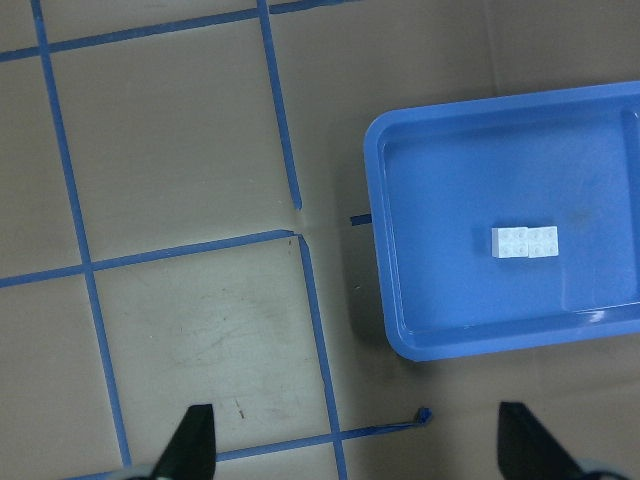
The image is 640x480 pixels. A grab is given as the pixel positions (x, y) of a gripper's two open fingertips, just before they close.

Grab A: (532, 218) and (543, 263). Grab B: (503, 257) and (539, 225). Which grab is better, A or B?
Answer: A

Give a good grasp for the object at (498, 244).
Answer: [[520, 265], [521, 217]]

